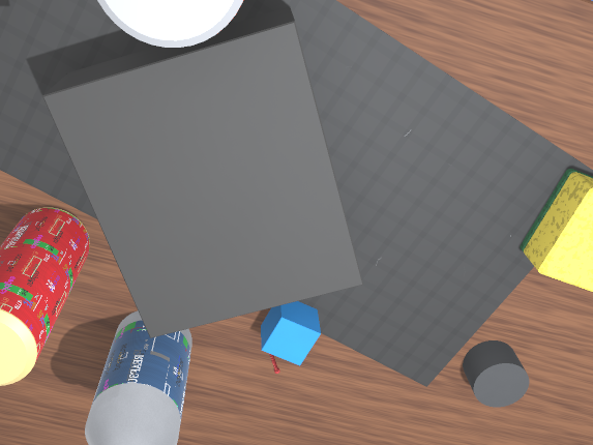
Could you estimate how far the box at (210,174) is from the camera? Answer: 385 millimetres
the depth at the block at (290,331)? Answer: 470 millimetres
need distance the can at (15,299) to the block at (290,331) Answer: 196 millimetres
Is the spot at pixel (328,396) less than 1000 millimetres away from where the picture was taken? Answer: yes
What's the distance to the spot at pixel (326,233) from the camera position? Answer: 407 millimetres
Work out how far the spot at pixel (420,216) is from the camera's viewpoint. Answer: 472 millimetres
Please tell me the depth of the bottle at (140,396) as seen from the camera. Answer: 406 millimetres
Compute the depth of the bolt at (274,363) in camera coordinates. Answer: 518 millimetres
